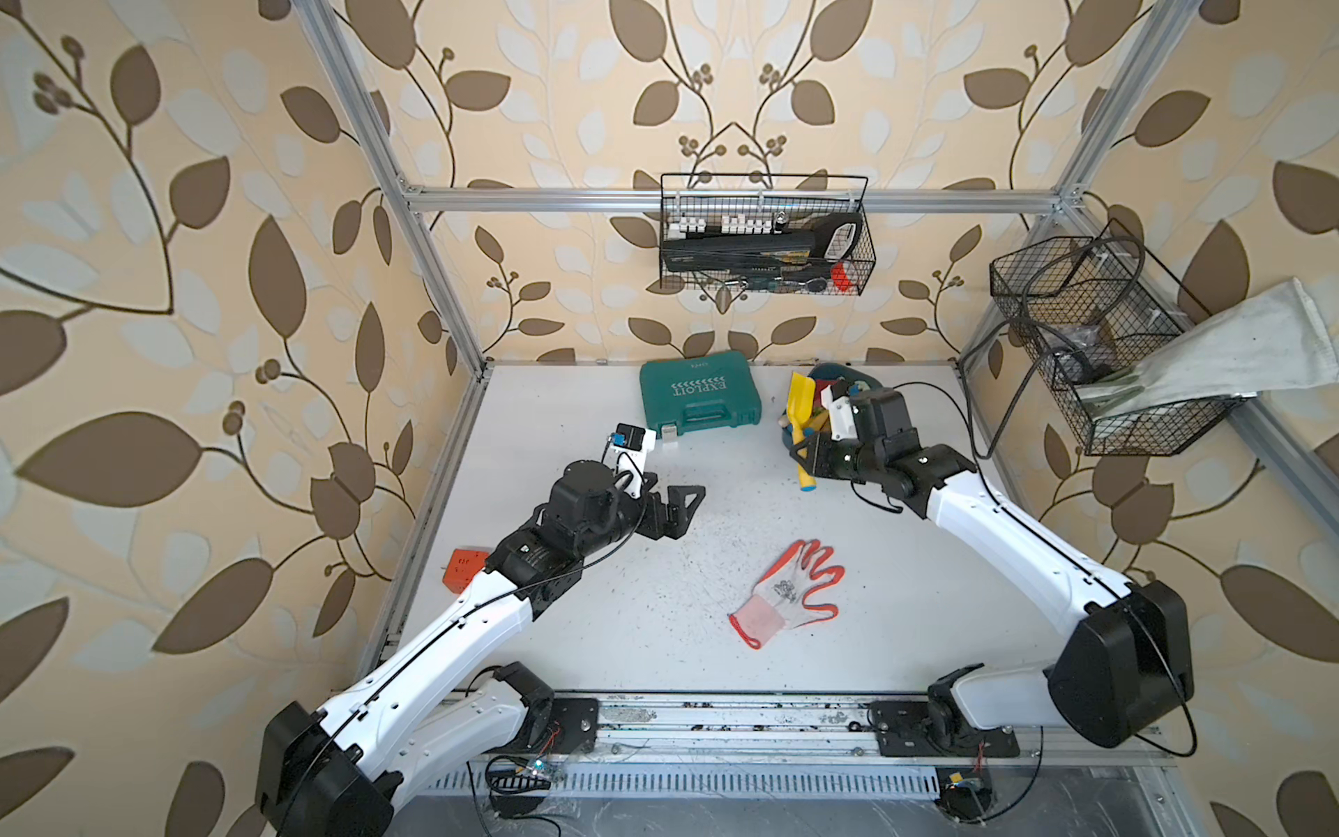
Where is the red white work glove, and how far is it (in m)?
(777, 599), 0.866 m
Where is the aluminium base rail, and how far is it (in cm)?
(602, 745), 74.0 cm
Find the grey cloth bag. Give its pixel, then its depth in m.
(1207, 360), 0.609 m
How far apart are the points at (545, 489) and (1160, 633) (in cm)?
56.7
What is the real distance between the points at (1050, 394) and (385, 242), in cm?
114.1
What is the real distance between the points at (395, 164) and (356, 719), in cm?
87.5
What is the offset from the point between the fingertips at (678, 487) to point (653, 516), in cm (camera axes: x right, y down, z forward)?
-3.0, 2.3, -10.3
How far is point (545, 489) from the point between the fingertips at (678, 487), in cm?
24.2
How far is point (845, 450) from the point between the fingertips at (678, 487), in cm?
24.3
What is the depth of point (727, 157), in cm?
89.2
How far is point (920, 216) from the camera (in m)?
0.972
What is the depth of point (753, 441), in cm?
108.6
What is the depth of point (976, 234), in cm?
100.1
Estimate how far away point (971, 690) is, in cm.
62.1
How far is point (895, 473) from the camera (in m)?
0.601
